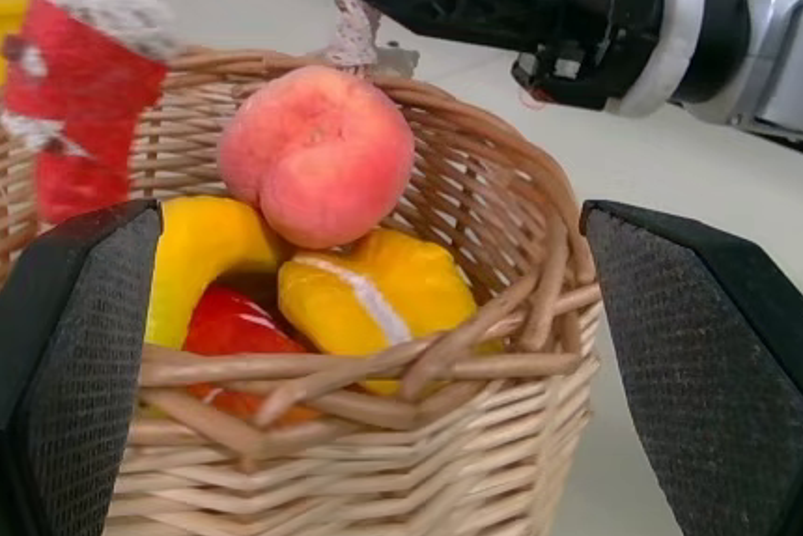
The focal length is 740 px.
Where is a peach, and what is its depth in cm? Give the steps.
Pixel: (316, 152)
Endpoints: (251, 97), (389, 211)
Size in the image = sqrt((389 - 251)^2 + (211 - 97)^2) = 179 px
Actual size ≈ 6.0 cm
Distance from the camera = focal length * actual size / size in the image = 740 * 6.0 / 179 = 24.8 cm
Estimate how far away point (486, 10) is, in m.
0.254
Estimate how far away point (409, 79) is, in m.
0.275
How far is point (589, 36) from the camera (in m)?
0.250
